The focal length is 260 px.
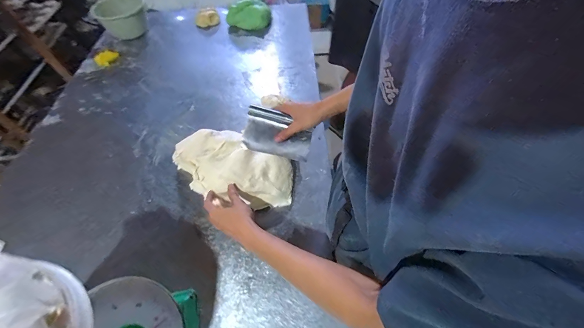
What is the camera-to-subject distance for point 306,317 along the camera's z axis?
50.2 centimetres

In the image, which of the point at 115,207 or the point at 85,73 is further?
the point at 85,73

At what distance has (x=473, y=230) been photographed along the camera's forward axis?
145 millimetres

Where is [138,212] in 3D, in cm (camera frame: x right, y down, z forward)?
(-37.1, 11.8, 62.5)

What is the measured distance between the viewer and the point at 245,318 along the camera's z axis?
502 millimetres

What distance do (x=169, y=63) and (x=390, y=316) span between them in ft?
3.442

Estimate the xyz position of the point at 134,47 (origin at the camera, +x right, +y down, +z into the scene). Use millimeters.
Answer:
(-634, -471, 1045)

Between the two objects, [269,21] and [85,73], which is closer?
[85,73]

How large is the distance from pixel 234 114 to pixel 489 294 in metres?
0.766

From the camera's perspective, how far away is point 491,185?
14.0 centimetres

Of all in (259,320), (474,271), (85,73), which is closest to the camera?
(474,271)

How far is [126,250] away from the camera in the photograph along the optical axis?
0.565 m

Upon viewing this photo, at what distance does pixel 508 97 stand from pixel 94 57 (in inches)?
48.11

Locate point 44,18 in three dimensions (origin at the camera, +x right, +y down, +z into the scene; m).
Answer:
(-1.556, -0.919, 1.629)

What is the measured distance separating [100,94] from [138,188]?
42.3 centimetres

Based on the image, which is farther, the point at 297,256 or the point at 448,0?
the point at 297,256

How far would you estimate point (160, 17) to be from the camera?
1.124 meters

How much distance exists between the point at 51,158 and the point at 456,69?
37.93 inches

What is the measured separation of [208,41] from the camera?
1.051 m

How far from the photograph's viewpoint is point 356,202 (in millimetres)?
353

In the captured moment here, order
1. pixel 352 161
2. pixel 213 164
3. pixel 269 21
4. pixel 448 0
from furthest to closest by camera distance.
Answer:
pixel 269 21 → pixel 213 164 → pixel 352 161 → pixel 448 0

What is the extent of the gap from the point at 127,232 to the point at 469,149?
0.670 meters

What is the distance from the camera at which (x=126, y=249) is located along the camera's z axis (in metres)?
0.566
